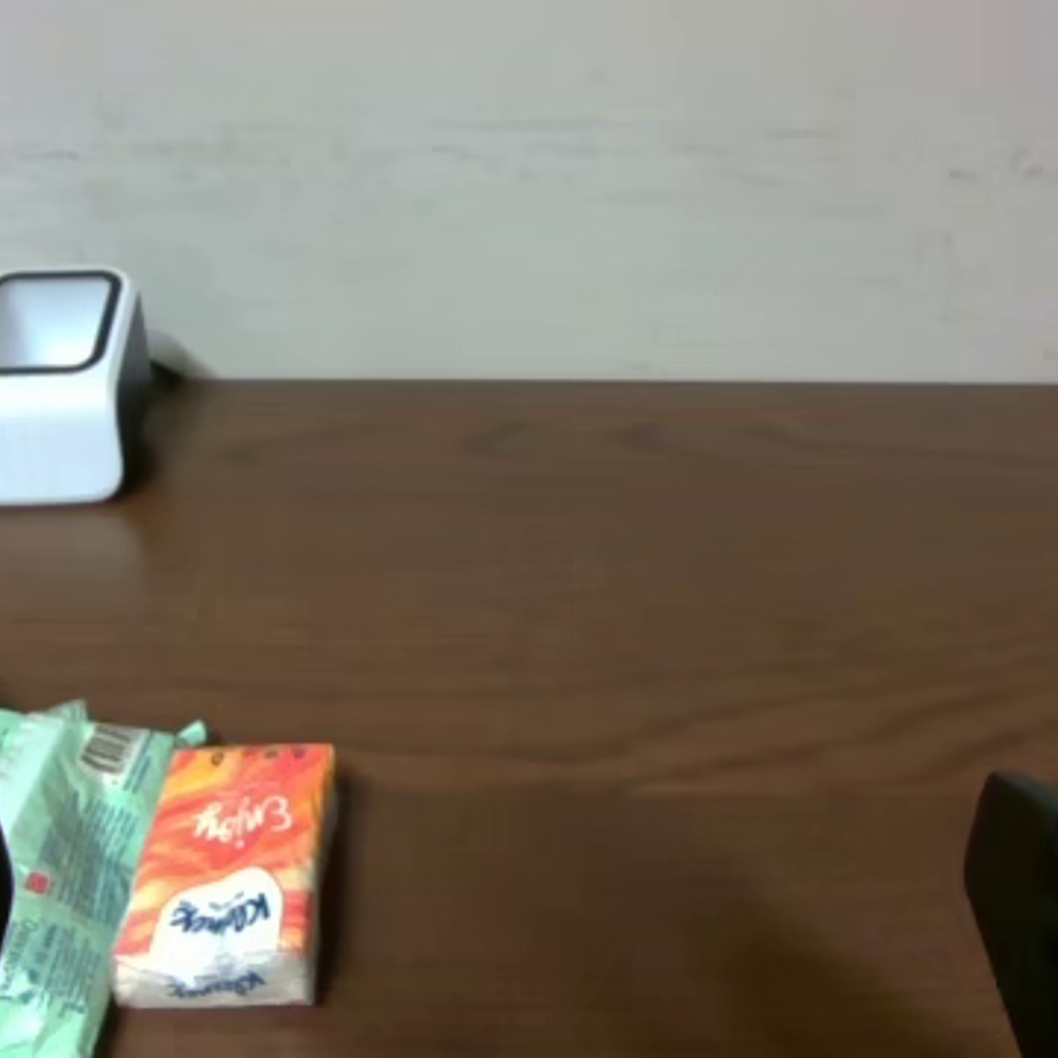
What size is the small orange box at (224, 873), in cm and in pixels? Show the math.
Real span ~ 7.2 cm
Edge pixels: (211, 1002), (237, 747)
Span in the image = sqrt((237 - 211)**2 + (1002 - 747)**2) = 256 px
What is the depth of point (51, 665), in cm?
36.8
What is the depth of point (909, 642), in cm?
37.8
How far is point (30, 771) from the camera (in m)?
0.273
